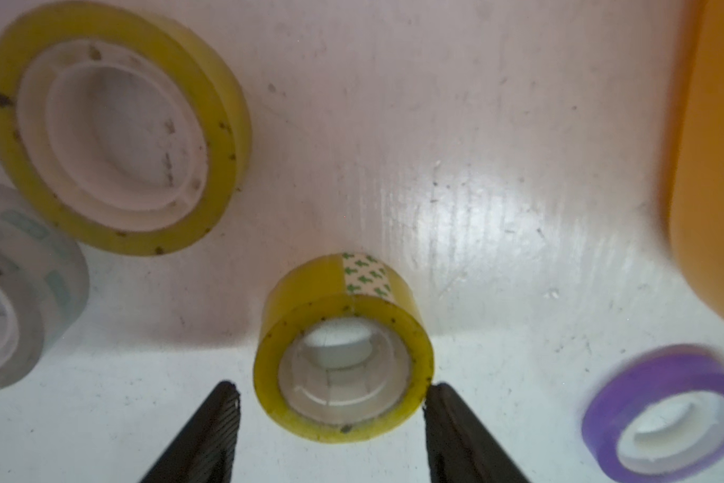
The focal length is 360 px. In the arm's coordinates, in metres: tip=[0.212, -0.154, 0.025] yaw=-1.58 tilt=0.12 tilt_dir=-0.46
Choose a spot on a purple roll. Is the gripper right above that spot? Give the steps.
Purple roll: at (669, 416)
Spot straight below the gripper: (327, 365)
Error right in the picture ≈ 0.125 m
Error up in the picture ≈ -0.034 m
Picture right, in the arm's axes = (cos(yaw), sin(yaw)) = (cos(-1.58), sin(-1.58)) = (-0.009, -1.000)
Picture up, in the arm's axes = (-sin(yaw), cos(yaw)) = (1.000, -0.009)
Move = error right × picture right + error up × picture up = 0.125 × (-0.009, -1.000) + (-0.034) × (1.000, -0.009) = (-0.035, -0.125) m
Goal = tip + move = (0.212, -0.154) + (-0.035, -0.125) = (0.177, -0.279) m
Distance to move = √((-0.035)² + (-0.125)²) = 0.130 m
Lined up (within 0.02 m)? 0.130 ≥ 0.02, so no
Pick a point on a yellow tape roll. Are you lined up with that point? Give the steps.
Yellow tape roll: at (76, 47)
Spot straight below the gripper: (327, 365)
Error right in the picture ≈ -0.046 m
Error up in the picture ≈ 0.083 m
Picture right, in the arm's axes = (cos(yaw), sin(yaw)) = (cos(-1.58), sin(-1.58)) = (-0.009, -1.000)
Picture up, in the arm's axes = (-sin(yaw), cos(yaw)) = (1.000, -0.009)
Move = error right × picture right + error up × picture up = -0.046 × (-0.009, -1.000) + 0.083 × (1.000, -0.009) = (0.083, 0.045) m
Goal = tip + move = (0.212, -0.154) + (0.083, 0.045) = (0.295, -0.109) m
Distance to move = √(0.083² + 0.045²) = 0.094 m
Lined up (within 0.02 m)? 0.094 ≥ 0.02, so no
